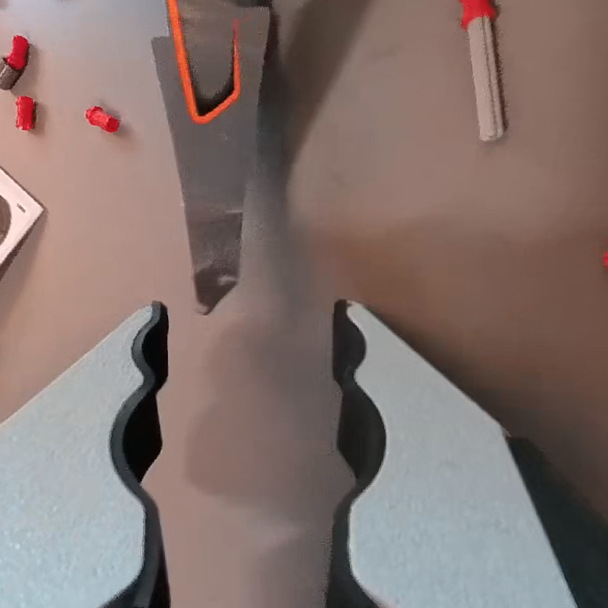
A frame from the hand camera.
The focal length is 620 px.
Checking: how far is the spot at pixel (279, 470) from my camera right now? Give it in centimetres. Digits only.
15.7
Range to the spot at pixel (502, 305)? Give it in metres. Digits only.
0.143
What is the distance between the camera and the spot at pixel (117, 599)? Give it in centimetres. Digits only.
6.4
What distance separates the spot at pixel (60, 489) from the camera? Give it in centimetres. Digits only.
7.8
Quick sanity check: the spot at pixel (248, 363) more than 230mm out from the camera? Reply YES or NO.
NO.
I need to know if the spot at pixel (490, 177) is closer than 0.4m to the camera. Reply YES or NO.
YES.
